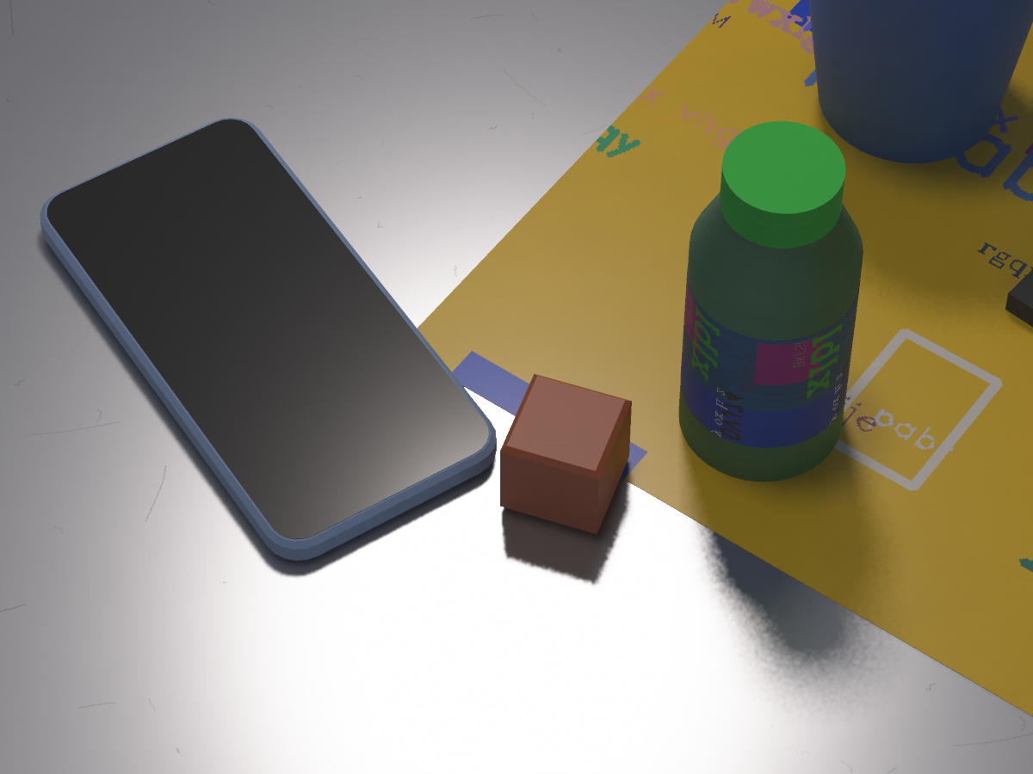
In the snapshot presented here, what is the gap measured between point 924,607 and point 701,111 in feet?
0.583

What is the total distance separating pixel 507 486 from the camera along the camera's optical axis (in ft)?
2.952

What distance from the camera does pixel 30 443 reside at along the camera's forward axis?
3.026ft

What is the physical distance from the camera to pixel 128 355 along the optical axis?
94.0 cm

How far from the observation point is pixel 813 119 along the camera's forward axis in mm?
993

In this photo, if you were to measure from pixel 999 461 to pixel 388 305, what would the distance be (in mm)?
168

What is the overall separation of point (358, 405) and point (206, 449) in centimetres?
4.2

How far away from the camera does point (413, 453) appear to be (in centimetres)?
91.0

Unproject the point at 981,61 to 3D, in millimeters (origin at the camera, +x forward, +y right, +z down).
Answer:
(944, 126, -88)

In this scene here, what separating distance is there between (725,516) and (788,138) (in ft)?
0.359

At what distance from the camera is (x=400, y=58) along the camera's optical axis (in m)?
1.007

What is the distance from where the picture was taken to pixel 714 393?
893mm

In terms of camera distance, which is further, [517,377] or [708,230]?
[517,377]

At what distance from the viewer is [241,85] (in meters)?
1.000

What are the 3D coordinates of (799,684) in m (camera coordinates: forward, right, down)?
(0.877, 0.071, 0.075)

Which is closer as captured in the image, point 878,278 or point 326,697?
point 326,697
